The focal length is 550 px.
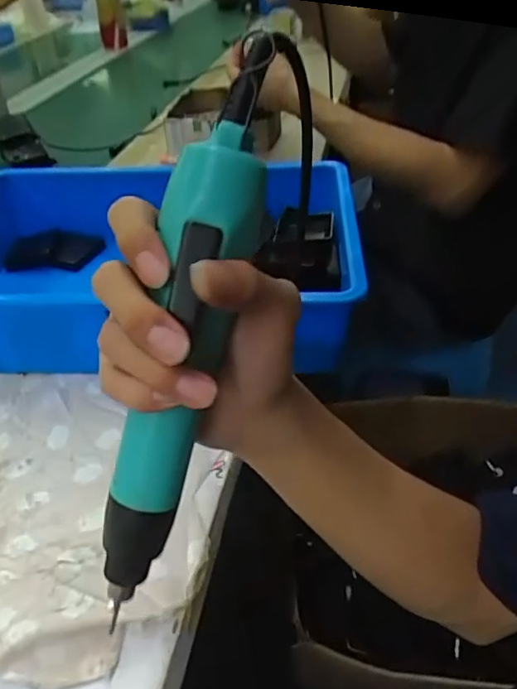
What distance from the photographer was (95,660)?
0.311m

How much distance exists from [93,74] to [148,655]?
4.320ft

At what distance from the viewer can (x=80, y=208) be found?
687 millimetres

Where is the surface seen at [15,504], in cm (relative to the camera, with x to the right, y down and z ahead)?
(-17.4, 11.5, 39.2)

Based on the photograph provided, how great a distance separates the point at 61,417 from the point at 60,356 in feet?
0.203

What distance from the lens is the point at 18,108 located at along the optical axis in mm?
1348

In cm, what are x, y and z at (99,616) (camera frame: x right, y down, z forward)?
(-9.1, 15.5, 31.3)

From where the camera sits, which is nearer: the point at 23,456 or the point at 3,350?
the point at 23,456

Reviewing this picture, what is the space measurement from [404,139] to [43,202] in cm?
44.6

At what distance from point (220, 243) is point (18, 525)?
28.0 cm

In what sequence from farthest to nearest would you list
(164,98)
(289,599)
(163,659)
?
(164,98) > (289,599) > (163,659)

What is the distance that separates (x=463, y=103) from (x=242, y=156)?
0.527 m

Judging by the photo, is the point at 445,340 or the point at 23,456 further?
the point at 445,340

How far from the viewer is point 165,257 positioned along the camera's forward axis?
0.204 m

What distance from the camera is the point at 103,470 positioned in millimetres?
416

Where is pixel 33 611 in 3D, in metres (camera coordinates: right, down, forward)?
(-0.130, 0.155, 0.317)

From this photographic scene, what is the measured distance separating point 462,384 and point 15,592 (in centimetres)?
82.8

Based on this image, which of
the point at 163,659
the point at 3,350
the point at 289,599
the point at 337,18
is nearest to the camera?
the point at 163,659

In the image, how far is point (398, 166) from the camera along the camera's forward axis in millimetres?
662

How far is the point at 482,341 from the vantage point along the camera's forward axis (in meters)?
0.940

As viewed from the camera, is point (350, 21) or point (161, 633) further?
point (350, 21)

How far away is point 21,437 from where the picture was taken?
446mm

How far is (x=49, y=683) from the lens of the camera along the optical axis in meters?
0.304
